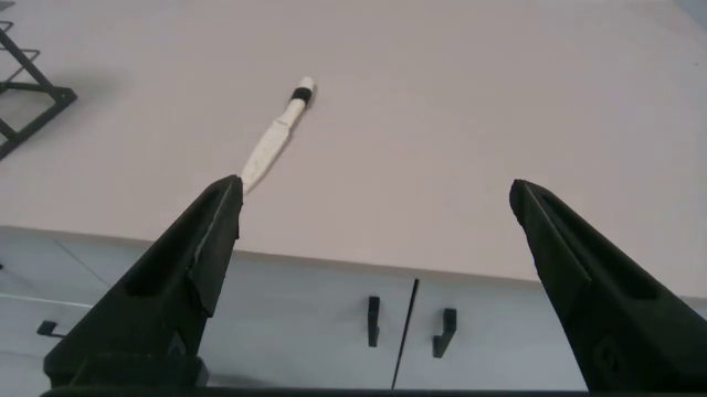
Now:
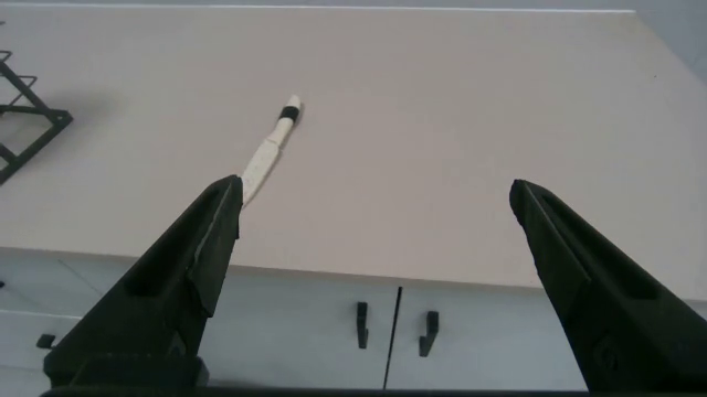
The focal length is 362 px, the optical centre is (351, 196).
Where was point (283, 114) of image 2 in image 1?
[295, 95]
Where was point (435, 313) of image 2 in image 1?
[453, 311]
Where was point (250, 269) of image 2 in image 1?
[257, 255]
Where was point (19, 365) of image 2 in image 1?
[23, 352]
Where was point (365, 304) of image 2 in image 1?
[377, 299]
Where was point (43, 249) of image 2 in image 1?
[37, 228]
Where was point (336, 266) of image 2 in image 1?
[348, 254]
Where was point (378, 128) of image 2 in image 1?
[395, 112]
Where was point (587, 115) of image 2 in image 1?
[622, 102]
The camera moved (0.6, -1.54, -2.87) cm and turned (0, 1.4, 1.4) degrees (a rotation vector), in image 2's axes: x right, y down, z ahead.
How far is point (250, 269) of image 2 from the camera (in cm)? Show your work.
Same point in image 1: (257, 255)
Lens distortion: small
With the camera's turn undone = (257, 255) rotated by (0, -1.4, -1.4) degrees = (249, 258)
Parallax in y = 258 − 269 = -11 px
Pixels from centre = 258 − 196 = 62 px
Depth = (focal length × move down − pixels from centre × move ahead) ÷ parallax = (362 × (-1.54) − 62 × (-2.87)) ÷ (-11) = (-557.48 − (-177.94)) ÷ (-11) = -379.54 ÷ (-11) = 34.5 cm
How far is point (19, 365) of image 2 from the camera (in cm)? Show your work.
Same point in image 1: (23, 352)
Lens distortion: small
With the camera's turn undone = (23, 352) rotated by (0, -1.4, -1.4) degrees = (11, 364)
Parallax in x = 11 − 19 = -8 px, too small to triangulate
Depth by eye ≈ 93.7 cm
